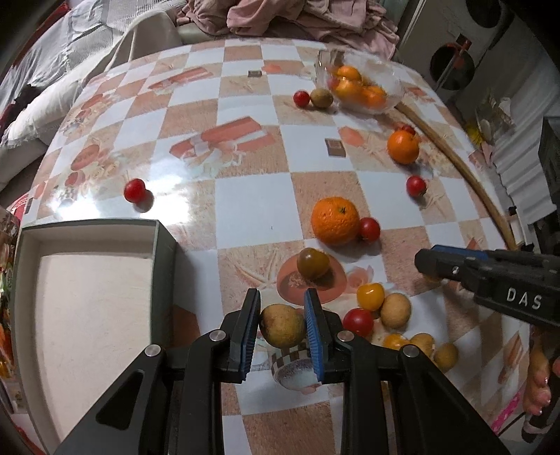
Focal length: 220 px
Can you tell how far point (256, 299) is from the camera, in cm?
11.0 centimetres
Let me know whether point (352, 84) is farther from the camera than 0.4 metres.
nope
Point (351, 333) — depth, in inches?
3.1 inches
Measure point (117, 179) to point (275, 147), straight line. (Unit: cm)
16.4 centimetres
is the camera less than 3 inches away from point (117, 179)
nope
